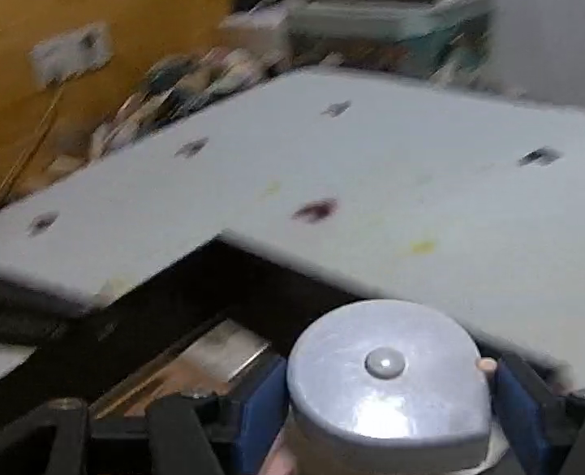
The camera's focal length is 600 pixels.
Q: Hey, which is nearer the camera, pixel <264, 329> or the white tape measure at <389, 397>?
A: white tape measure at <389, 397>
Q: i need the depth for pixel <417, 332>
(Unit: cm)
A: 14.4
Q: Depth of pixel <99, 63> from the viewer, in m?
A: 1.236
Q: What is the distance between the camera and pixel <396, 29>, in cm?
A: 104.8
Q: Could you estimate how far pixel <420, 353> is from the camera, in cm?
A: 13.9
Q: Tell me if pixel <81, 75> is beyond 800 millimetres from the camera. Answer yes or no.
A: Yes.
